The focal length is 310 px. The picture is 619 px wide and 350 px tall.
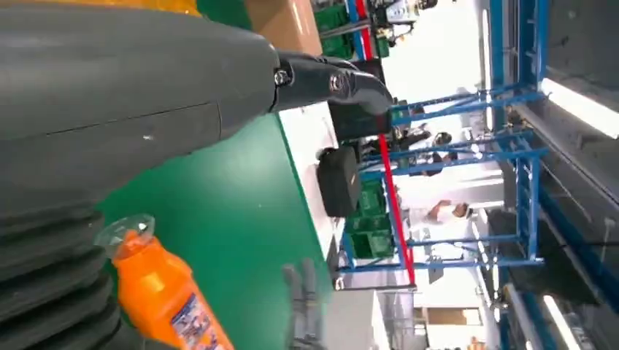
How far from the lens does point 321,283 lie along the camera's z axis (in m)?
1.001

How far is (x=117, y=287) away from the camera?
1.161 feet
